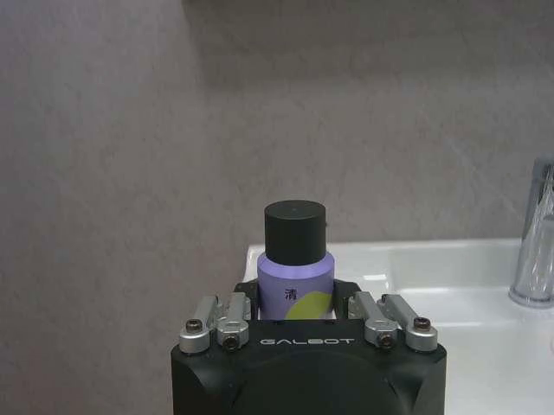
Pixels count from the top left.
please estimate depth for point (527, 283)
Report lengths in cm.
I'd say 43.2 cm.
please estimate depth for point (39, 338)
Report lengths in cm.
I'd say 57.5 cm.
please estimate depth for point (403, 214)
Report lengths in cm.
I'd say 49.8 cm.
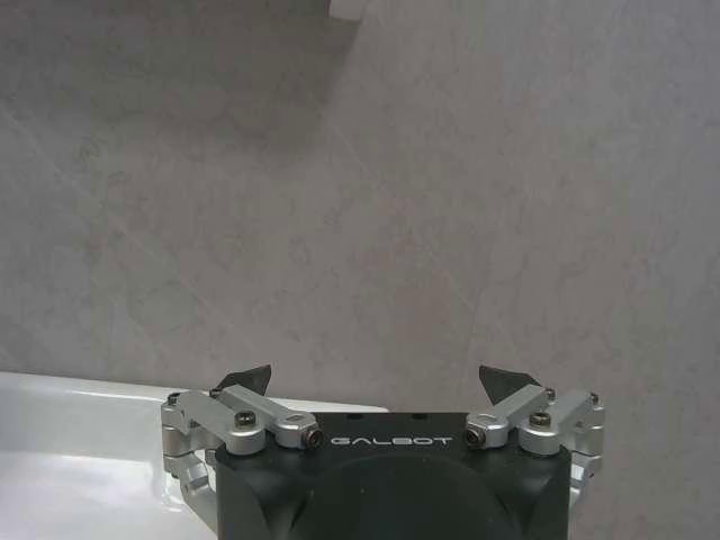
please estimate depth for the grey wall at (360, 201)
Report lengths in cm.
I'd say 41.5 cm.
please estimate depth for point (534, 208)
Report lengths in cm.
I'd say 43.7 cm.
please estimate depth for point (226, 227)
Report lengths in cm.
I'd say 40.5 cm.
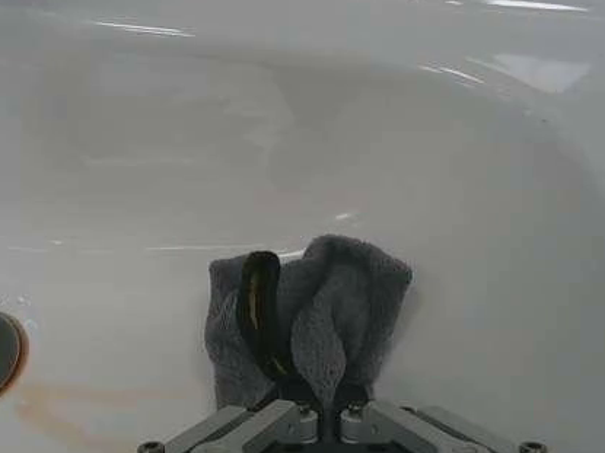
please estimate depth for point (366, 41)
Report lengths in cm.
I'd say 22.2 cm.
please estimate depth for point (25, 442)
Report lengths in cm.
I'd say 23.4 cm.
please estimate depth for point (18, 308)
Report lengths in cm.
I'd say 26.9 cm.
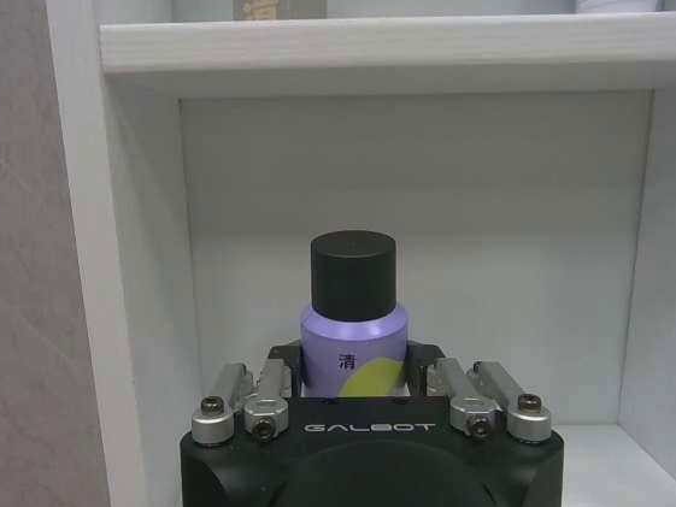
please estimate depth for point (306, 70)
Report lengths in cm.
I'd say 18.8 cm.
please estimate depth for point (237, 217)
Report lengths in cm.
I'd say 26.7 cm.
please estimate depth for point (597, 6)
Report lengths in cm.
I'd say 21.6 cm.
